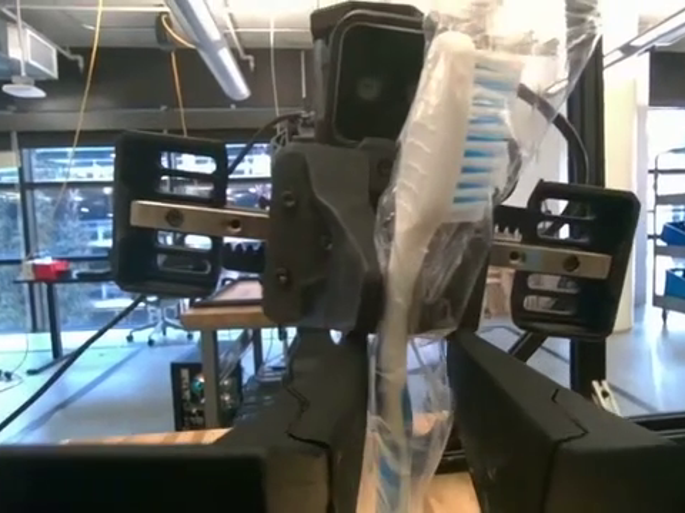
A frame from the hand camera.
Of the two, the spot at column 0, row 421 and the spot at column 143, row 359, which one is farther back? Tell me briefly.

The spot at column 143, row 359.

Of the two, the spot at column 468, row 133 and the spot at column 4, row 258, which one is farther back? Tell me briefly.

The spot at column 4, row 258.

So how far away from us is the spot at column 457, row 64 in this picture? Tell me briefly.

Looks like 2.9 inches.

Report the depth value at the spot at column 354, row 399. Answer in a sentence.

The camera is 2.9 inches from the spot at column 354, row 399.

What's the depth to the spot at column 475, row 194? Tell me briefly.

Roughly 3.2 inches from the viewpoint.

